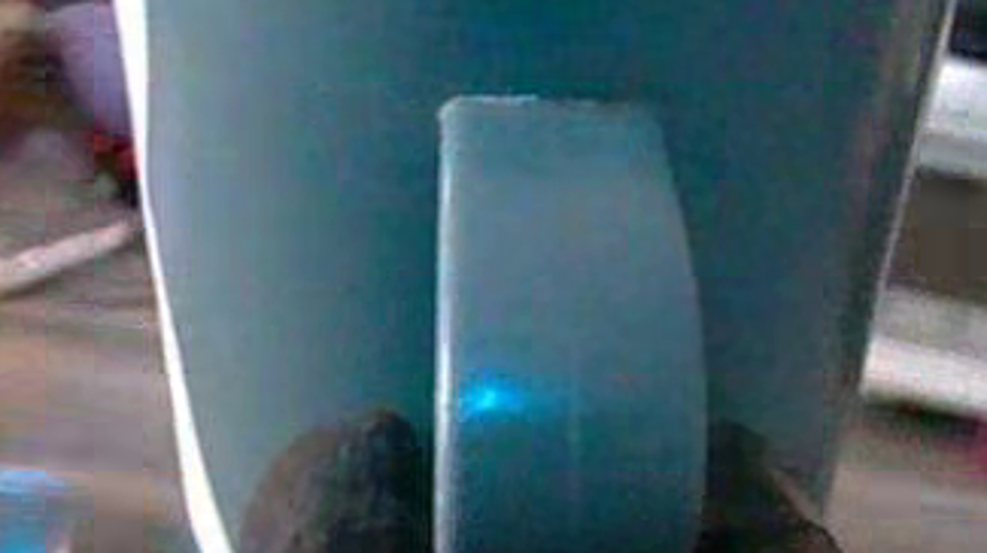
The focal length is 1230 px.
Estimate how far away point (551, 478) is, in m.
0.068
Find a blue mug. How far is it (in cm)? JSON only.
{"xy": [532, 80], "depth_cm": 8.7}
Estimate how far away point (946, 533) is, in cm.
36.9
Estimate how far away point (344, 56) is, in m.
0.089
